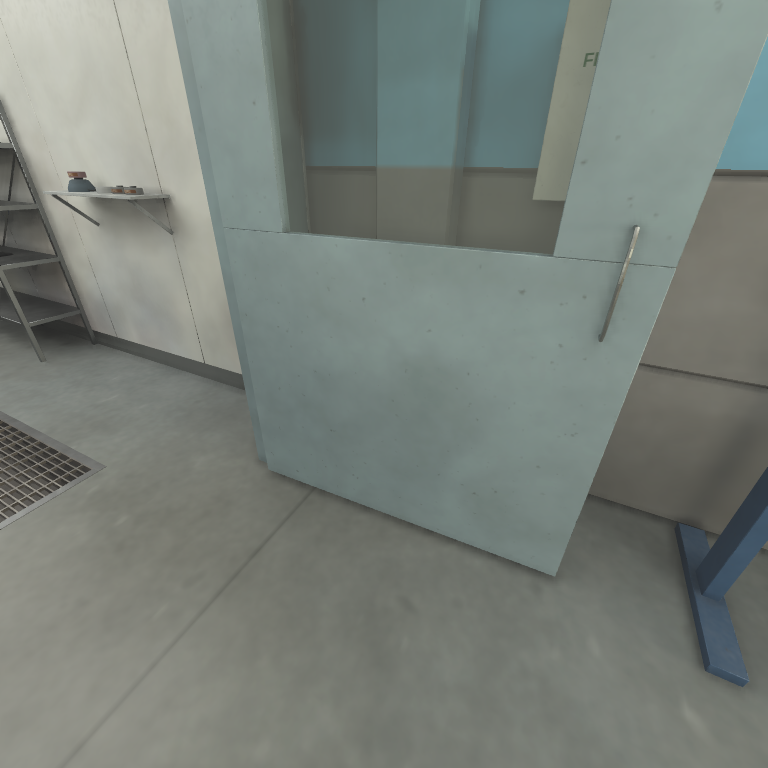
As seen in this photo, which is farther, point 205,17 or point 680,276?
point 680,276

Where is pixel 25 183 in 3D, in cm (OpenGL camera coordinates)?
(-246.9, 138.1, -256.2)

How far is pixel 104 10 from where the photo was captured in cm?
169.4

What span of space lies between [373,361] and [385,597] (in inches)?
31.94

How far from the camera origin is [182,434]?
6.725 feet

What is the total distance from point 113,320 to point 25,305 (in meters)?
0.86

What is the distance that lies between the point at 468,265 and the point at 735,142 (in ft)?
2.69

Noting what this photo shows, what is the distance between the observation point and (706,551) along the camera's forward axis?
1.41m

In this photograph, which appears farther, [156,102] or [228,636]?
[156,102]

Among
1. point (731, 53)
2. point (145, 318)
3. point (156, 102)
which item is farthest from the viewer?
point (145, 318)

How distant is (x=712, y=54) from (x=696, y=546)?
1.56m

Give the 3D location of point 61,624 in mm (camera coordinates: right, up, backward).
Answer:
(-1032, -769, -1190)

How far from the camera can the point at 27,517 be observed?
1.55 metres

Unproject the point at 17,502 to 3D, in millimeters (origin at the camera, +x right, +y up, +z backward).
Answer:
(-1597, -516, -1621)

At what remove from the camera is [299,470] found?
66.68 inches

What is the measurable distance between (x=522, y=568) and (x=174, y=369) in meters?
2.56

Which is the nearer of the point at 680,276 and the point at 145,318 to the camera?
the point at 680,276

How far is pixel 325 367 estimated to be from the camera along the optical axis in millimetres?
1348

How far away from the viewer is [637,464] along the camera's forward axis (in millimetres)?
1528

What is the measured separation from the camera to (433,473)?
53.48 inches

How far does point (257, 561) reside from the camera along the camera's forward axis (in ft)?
4.56

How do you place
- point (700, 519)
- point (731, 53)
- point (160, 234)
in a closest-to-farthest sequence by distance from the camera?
1. point (731, 53)
2. point (700, 519)
3. point (160, 234)

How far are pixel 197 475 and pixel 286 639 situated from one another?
92.4 centimetres
